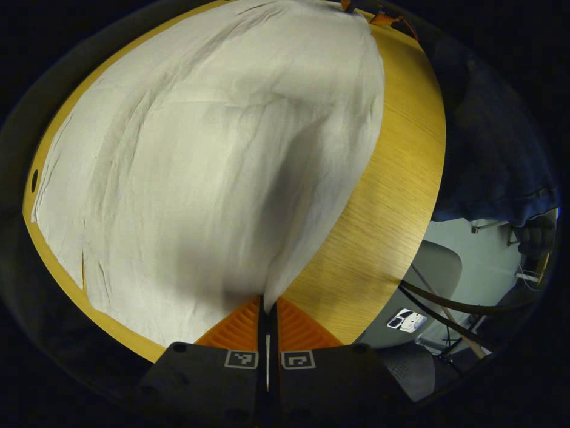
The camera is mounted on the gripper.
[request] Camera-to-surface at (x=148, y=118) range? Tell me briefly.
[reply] About 5 inches.
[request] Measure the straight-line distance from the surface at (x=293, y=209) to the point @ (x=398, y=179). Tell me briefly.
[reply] roughly 3 inches
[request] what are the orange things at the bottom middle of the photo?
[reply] they're the gripper's fingers.
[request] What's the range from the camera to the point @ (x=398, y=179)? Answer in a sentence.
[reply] It's about 5 inches away.
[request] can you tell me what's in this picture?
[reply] an orange-fingered gripper is at the edge of a large white cloth spread over a wooden table, with someone in dark blue clothing and part of a room off to the right.
